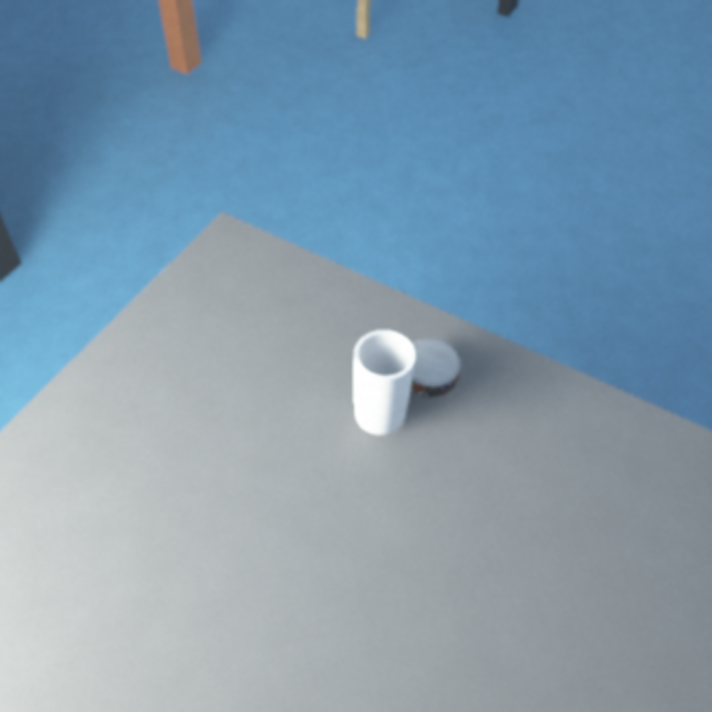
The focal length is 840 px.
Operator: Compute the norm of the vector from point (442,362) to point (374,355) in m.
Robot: around 0.117 meters
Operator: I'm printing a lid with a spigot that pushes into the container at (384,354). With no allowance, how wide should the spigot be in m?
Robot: around 0.070 meters
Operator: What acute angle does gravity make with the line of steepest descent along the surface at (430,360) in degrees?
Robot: around 90°
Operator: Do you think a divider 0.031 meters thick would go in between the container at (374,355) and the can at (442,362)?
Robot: no
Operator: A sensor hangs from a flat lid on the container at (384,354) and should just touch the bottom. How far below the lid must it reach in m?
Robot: around 0.134 meters
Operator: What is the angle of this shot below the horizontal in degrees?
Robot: around 53°
